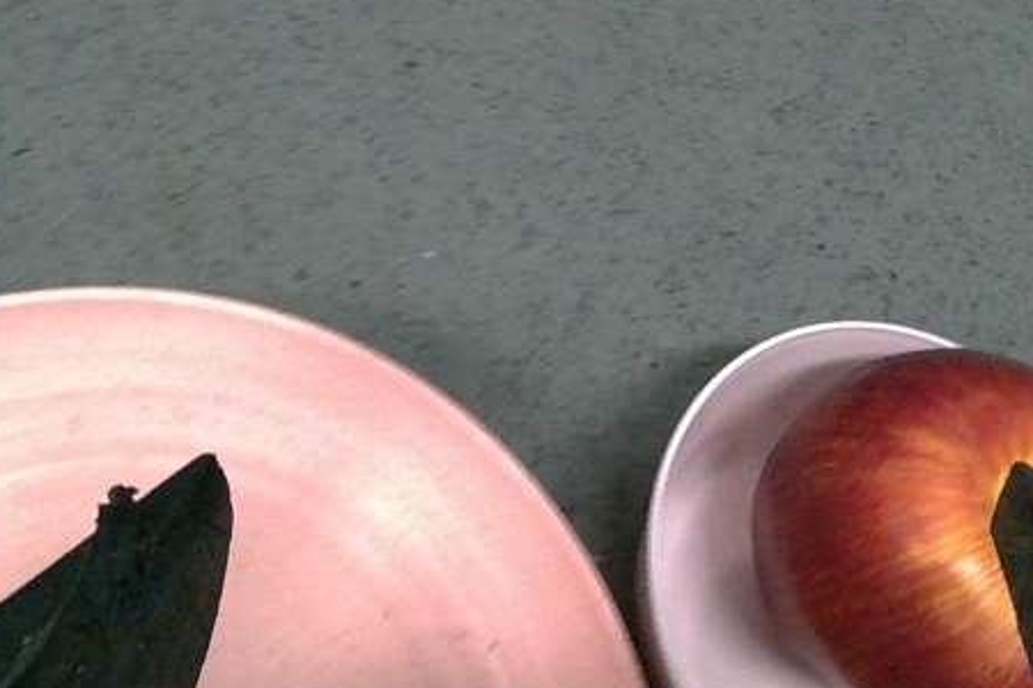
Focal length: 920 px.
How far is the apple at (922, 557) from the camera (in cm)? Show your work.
Actual span ~ 7.3 cm
Opposite edges: (852, 687), (1027, 367)
Span in pixels = sqrt((1027 - 852)**2 + (687 - 367)**2) = 365 px
Depth = focal length * actual span / span in pixels = 920 * 7.3 / 365 = 18.4 cm
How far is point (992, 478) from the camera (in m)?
0.168
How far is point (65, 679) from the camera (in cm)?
7.0
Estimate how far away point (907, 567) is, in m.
0.168
